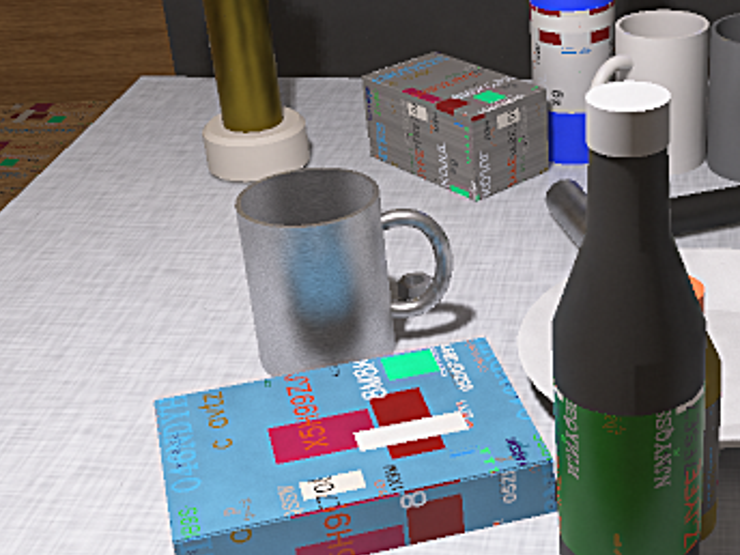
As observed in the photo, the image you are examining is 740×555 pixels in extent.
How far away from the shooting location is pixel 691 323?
1.644 ft

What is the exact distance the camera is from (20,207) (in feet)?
3.331

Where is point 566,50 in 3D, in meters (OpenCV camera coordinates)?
(0.138, -0.160, 0.958)

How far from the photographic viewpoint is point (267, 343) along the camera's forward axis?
2.513 ft

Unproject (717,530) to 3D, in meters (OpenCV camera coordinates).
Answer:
(0.160, 0.117, 0.617)

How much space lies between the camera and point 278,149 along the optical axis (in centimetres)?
100.5

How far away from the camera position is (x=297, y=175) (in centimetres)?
78.4

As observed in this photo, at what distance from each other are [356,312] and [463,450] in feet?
0.436

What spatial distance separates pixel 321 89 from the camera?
1181mm

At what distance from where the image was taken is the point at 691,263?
0.810 metres

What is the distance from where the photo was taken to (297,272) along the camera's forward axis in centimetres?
73.0

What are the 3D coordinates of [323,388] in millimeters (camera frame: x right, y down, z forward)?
(-23, 56, 703)

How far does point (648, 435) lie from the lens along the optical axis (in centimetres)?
50.9
